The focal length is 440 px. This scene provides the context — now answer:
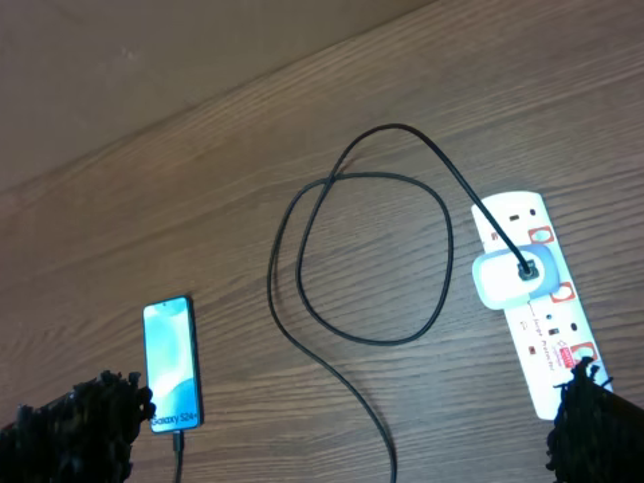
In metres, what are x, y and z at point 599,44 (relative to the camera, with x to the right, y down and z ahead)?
(0.280, -0.199, 0.416)

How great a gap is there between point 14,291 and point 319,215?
0.530 metres

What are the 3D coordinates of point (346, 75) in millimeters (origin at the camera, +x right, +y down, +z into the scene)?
(31, -203, 531)

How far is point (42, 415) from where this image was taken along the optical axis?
72 millimetres

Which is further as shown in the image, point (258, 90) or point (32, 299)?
point (32, 299)

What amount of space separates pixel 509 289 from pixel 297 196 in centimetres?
27.0

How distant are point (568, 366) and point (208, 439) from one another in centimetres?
40.1

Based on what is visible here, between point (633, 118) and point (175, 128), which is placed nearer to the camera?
point (633, 118)

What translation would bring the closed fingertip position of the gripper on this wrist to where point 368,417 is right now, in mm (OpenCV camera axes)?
(42, 149, 355)

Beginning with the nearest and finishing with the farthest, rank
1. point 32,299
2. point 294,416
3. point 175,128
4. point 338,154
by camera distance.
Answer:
point 294,416 → point 338,154 → point 175,128 → point 32,299

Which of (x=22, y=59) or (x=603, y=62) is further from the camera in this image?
(x=22, y=59)

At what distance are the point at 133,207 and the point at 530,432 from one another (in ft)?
1.869

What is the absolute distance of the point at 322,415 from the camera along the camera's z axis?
47.0 centimetres

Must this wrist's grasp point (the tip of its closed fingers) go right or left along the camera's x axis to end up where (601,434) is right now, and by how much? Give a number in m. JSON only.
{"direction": "right", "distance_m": 0.045}

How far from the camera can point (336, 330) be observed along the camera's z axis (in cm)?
47.8

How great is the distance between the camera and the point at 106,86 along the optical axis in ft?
1.856

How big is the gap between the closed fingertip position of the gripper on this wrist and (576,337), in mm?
346

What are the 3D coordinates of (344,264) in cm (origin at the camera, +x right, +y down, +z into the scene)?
(2.6, 2.6, 49.0)

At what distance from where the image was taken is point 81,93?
22.46 inches

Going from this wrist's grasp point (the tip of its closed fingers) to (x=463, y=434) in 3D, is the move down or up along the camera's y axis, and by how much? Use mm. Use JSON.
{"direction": "down", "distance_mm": 150}

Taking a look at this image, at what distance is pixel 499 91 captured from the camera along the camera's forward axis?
45.0 centimetres

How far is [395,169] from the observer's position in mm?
485

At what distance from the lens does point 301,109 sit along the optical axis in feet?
1.805

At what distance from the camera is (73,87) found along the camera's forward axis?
558mm

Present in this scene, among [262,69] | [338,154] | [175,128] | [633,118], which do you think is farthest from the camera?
[175,128]

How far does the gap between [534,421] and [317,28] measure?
19.07 inches

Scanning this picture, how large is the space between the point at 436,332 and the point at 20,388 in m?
0.616
